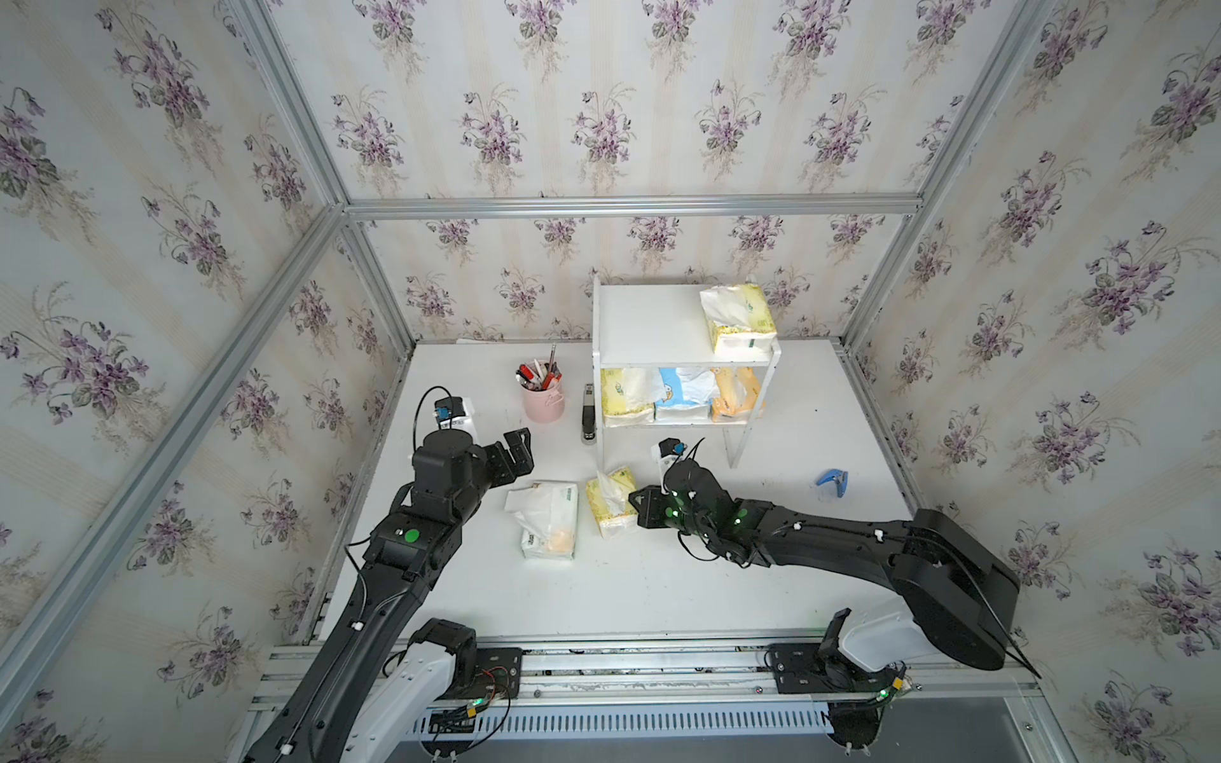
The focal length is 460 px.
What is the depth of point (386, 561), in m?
0.491
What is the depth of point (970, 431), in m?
0.885
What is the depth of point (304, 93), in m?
0.801
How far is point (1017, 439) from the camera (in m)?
0.781
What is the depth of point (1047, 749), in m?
0.692
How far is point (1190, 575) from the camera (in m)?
0.554
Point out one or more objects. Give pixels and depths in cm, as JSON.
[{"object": "blue tissue pack", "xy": [675, 406], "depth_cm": 83.5}, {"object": "pens in cup", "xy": [537, 377], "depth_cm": 102.3}, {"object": "aluminium base rail", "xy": [590, 688], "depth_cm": 73.4}, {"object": "pink pen cup", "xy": [542, 406], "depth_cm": 100.9}]
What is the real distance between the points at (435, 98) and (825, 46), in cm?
67.9
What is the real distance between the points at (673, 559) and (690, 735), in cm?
26.2
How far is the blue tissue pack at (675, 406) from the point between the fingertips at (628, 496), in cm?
18.5
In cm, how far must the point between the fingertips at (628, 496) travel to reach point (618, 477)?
5.0
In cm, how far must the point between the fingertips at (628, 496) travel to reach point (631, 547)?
10.7
